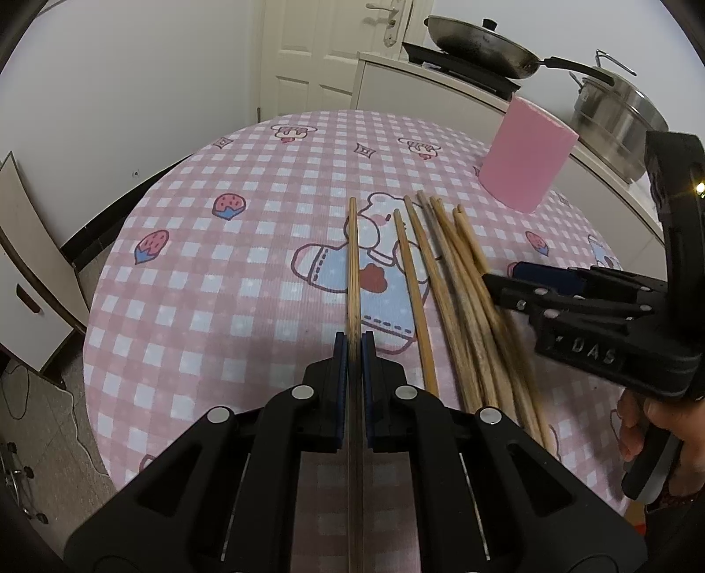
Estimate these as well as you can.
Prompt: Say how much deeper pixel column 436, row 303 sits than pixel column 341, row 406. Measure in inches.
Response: 3.3

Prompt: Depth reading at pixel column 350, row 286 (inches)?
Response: 6.0

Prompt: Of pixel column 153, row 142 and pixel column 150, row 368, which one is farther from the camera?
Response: pixel column 153, row 142

